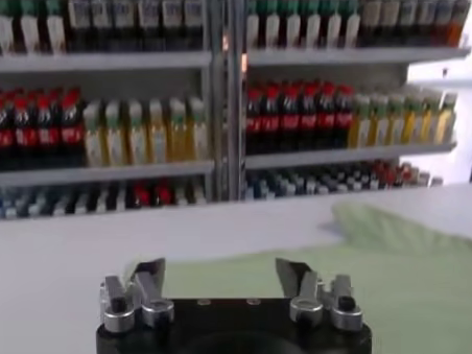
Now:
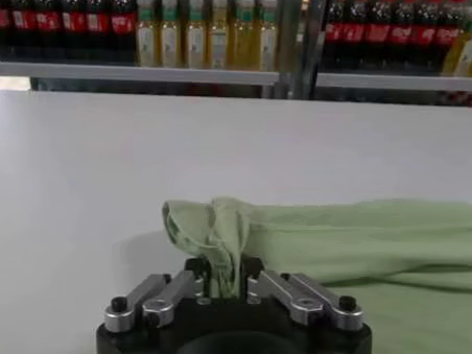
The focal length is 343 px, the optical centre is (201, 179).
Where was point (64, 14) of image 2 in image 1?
[17, 131]
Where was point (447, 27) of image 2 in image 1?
[343, 112]
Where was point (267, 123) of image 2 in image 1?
[194, 232]
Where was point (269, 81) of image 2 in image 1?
[207, 169]
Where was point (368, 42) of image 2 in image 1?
[283, 129]
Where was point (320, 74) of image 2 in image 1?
[248, 159]
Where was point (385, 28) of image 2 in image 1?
[296, 118]
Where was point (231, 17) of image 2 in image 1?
[167, 119]
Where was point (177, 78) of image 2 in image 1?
[124, 175]
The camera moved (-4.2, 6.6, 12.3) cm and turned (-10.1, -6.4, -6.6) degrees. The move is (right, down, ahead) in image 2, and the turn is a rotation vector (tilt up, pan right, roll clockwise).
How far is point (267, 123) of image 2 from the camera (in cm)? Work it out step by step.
In image 1: (194, 232)
Lens distortion: small
Corrected for the turn = (194, 232) rotated by (10.1, 6.4, 6.6) degrees = (230, 172)
Parallax in y = 172 - 123 = 49 px
Pixels from centre = 172 - 179 = -7 px
Depth = (focal length · move down - pixels from centre · move ahead) / parallax = (343 · 6.6 - (-7) · 12.3) / 49 = (2263.8 - (-86.1)) / 49 = 2349.9 / 49 = 48.0 cm
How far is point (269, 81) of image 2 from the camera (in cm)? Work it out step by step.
In image 1: (207, 169)
Lens distortion: small
Corrected for the turn = (207, 169) rotated by (10.1, 6.4, 6.6) degrees = (251, 110)
Parallax in y = 110 - 81 = 29 px
Pixels from centre = 110 - 179 = -69 px
Depth = (focal length · move down - pixels from centre · move ahead) / parallax = (343 · 6.6 - (-69) · 12.3) / 29 = (2263.8 - (-848.7)) / 29 = 3112.5 / 29 = 107.3 cm
